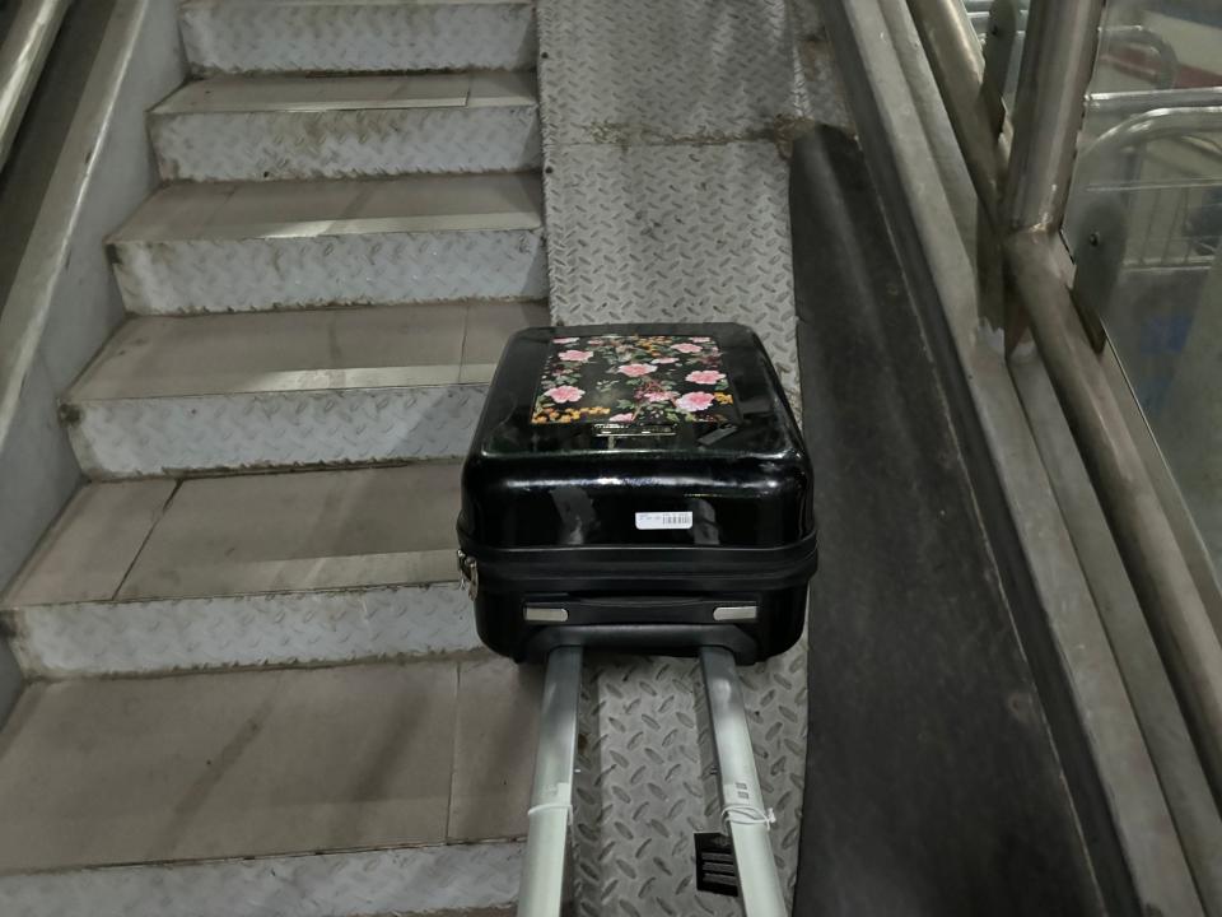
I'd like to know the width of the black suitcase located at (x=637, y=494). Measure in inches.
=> Something like 14.0 inches.
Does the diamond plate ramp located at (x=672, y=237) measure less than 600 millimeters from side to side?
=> yes
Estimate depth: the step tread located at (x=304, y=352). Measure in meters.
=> Roughly 1.645 meters from the viewpoint.
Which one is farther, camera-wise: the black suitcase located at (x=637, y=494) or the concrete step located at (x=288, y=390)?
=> I think the concrete step.
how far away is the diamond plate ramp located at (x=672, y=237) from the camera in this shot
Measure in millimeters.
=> Looks like 1619 millimeters.
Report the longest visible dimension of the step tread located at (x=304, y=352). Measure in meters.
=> Estimated 0.664 meters.
